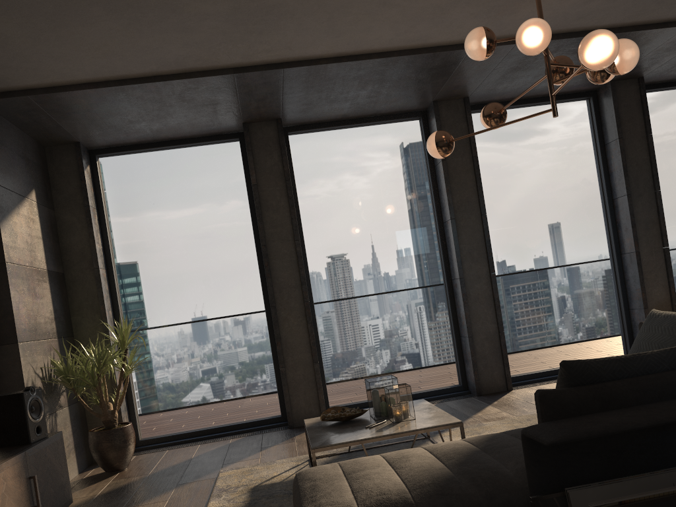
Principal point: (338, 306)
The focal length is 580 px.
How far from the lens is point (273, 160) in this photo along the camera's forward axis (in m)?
5.71

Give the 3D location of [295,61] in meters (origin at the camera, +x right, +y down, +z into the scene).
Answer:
(-0.33, -1.91, 4.55)

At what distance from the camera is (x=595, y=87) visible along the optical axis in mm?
6232

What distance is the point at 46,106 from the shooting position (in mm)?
4576

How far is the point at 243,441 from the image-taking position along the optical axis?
5429mm

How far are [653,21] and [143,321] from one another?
17.4 ft

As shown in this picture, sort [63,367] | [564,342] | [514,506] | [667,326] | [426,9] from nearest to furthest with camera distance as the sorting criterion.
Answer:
1. [514,506]
2. [667,326]
3. [426,9]
4. [63,367]
5. [564,342]

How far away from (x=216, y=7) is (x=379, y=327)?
3.43m

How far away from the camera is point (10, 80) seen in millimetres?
4148

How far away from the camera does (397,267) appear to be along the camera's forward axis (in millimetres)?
6106

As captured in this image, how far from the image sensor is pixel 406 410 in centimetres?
376

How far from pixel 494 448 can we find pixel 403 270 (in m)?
3.63

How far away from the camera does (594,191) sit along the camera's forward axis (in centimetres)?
635

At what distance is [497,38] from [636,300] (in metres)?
3.17

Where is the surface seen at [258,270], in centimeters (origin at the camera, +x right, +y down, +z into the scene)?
(-81, -37, 595)

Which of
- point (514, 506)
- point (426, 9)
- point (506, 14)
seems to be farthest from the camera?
point (506, 14)

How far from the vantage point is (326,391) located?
19.6ft

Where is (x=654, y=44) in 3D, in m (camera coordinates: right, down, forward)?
(2.84, -2.35, 5.23)

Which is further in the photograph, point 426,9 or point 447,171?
point 447,171

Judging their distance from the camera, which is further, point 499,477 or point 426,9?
point 426,9

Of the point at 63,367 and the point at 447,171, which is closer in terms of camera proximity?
the point at 63,367

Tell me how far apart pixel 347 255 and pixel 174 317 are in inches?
73.5

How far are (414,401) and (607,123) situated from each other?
3.97m
